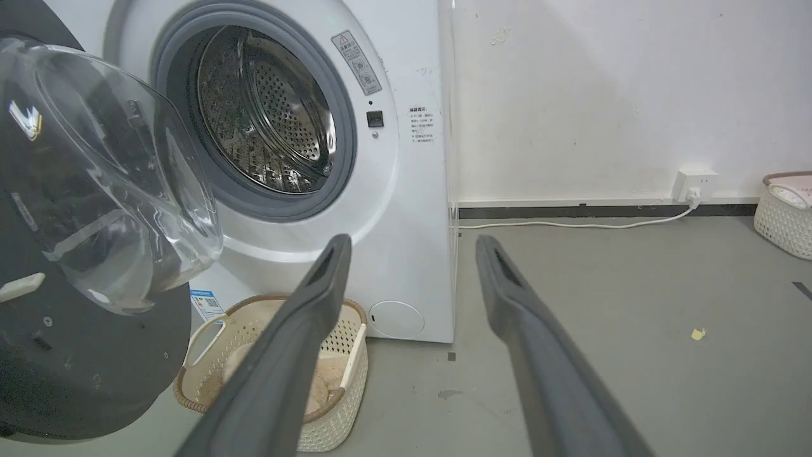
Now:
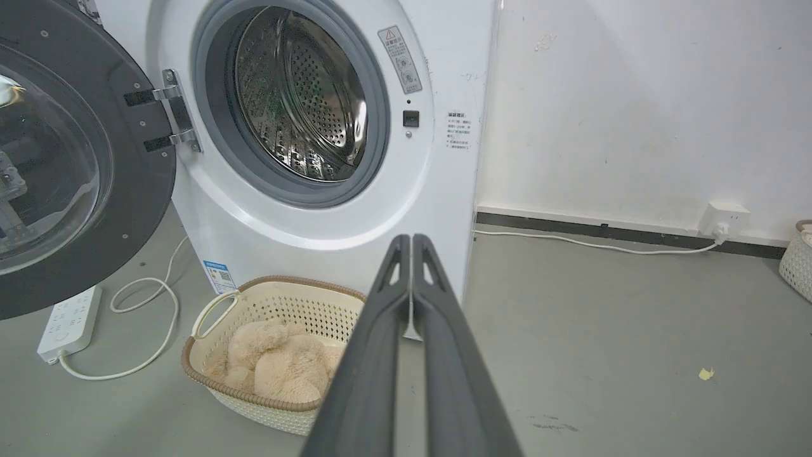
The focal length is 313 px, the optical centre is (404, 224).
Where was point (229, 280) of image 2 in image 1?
[217, 306]
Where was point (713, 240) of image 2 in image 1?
[688, 205]
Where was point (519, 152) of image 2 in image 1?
[491, 144]
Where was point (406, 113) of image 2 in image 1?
[369, 114]
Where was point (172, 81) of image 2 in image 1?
[136, 111]
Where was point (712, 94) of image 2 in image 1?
[665, 65]
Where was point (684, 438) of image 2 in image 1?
[685, 400]
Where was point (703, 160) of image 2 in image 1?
[667, 130]
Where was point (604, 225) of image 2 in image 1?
[582, 204]
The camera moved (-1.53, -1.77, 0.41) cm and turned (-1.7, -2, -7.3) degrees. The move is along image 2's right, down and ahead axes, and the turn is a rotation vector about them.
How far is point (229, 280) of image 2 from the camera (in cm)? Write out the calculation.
In image 1: (217, 306)
Lens distortion: small
Without the rotation = (217, 306) rotated by (1.7, 2, 7.3) degrees = (225, 272)
Shift in y = 272 − 280 = -8 px, too small to triangulate
Depth ≈ 72.5 cm
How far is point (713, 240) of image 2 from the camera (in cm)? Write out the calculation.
In image 1: (688, 205)
Lens distortion: too large to triangulate
Depth ≈ 87.9 cm
